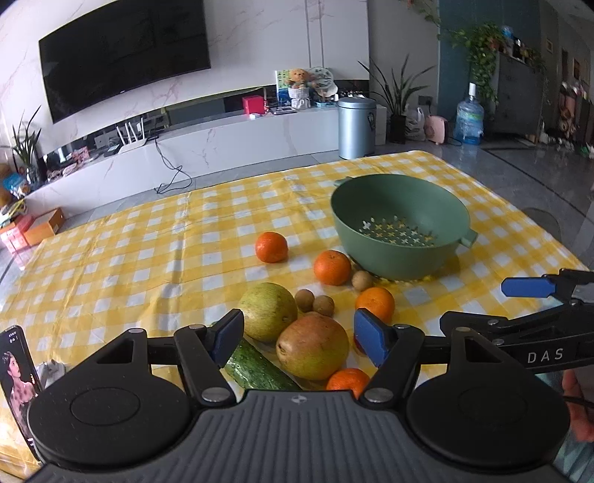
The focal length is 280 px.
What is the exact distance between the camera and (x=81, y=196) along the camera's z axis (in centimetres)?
145.6

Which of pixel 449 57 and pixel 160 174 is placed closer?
pixel 160 174

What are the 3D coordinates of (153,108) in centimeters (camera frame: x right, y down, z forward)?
(-99.2, -95.8, 153.9)

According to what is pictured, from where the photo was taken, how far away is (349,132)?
5.300 feet

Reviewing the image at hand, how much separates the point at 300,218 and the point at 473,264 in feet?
0.98

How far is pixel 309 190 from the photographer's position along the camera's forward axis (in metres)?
0.56

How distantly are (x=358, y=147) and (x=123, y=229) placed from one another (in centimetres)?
150.7

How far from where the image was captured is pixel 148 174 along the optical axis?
1566 mm

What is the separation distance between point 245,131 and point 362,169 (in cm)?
124.2

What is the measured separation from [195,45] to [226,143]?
0.71 m

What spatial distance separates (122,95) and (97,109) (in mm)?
215

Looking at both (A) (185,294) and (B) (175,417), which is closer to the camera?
(B) (175,417)

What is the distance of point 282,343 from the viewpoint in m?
0.24

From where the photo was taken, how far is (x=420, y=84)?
77.21 inches

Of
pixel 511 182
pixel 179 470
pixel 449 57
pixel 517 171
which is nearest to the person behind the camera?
pixel 179 470

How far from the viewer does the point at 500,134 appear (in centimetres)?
227.6

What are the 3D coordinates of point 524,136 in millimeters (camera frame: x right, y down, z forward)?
(2794, -1373, 2347)

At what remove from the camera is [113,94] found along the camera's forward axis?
4.271ft

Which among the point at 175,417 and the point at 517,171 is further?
the point at 517,171

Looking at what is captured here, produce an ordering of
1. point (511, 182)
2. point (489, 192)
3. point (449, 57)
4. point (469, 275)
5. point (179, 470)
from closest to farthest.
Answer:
point (179, 470), point (469, 275), point (489, 192), point (511, 182), point (449, 57)

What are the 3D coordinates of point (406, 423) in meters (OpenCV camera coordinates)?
(0.024, 0.039, 0.050)

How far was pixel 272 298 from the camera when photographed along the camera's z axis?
0.873 feet

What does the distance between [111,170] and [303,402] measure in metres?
1.93
